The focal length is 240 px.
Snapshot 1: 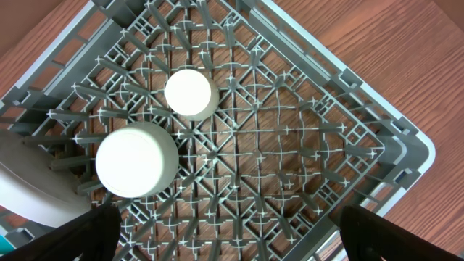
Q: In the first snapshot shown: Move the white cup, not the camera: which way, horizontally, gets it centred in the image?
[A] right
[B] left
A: A
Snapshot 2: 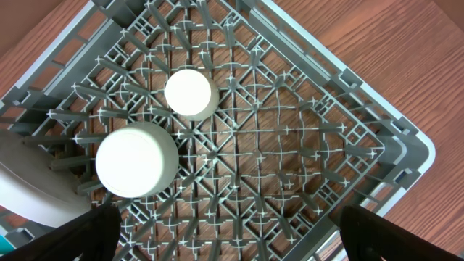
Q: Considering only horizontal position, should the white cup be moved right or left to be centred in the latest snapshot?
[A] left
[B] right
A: B
